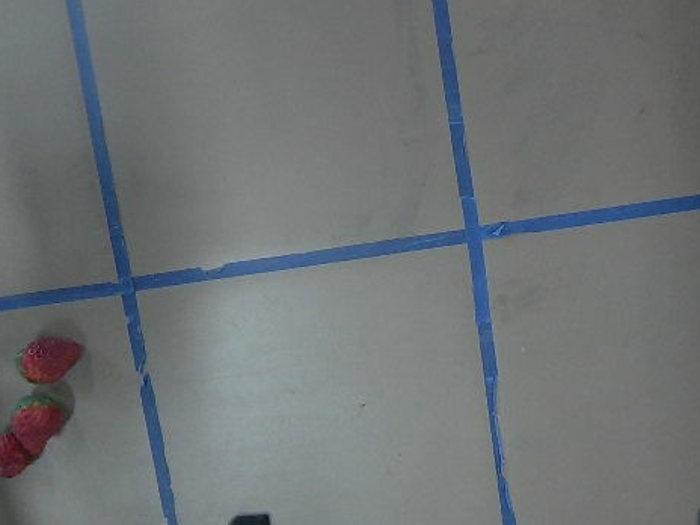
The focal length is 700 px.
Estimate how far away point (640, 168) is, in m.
0.474
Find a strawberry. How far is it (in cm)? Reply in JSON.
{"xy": [44, 362], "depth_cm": 46.6}
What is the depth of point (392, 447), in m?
0.500
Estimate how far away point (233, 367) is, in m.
0.494
